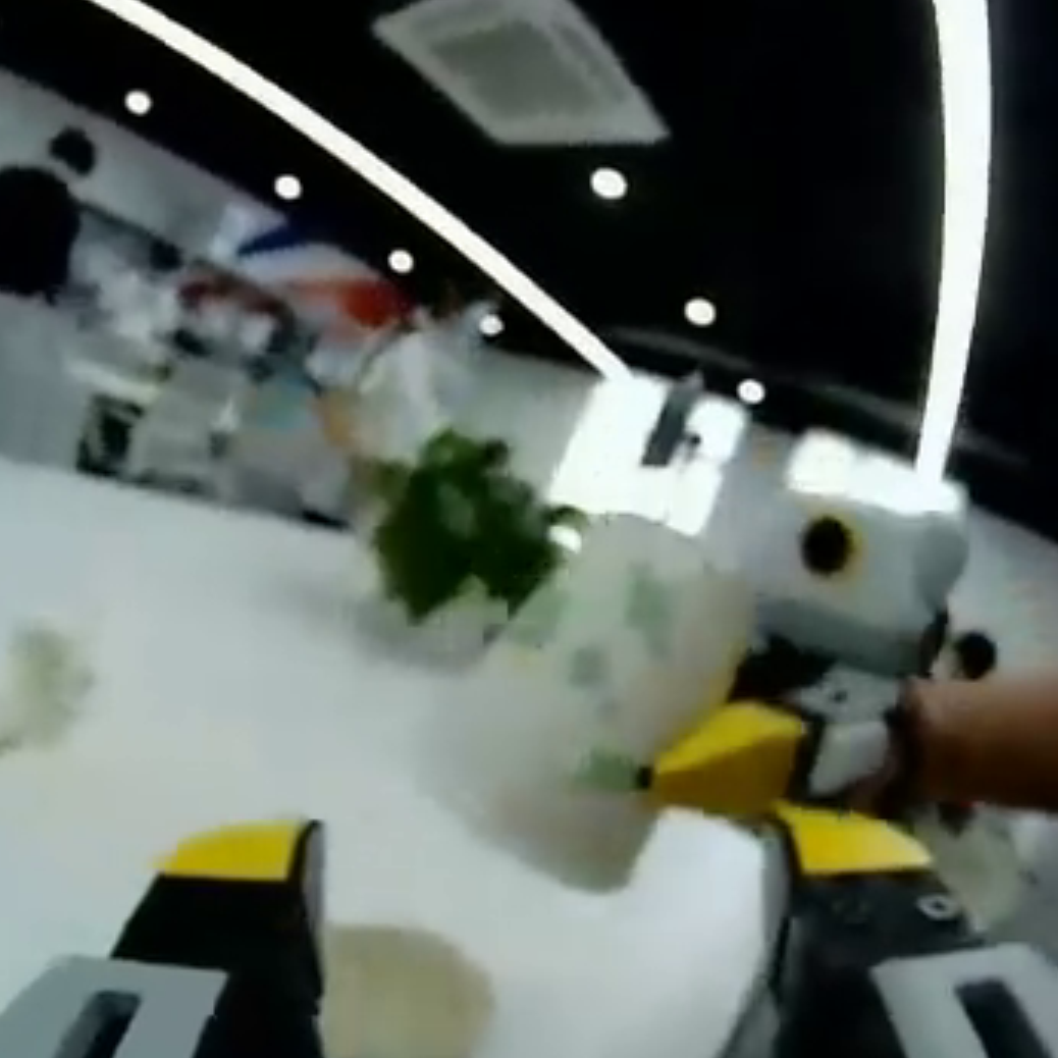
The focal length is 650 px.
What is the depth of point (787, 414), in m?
5.448
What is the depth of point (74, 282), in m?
3.677
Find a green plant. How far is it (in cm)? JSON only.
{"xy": [463, 524], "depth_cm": 80.4}
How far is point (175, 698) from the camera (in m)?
0.483
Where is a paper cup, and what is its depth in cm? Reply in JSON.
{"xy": [619, 655], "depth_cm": 14.0}
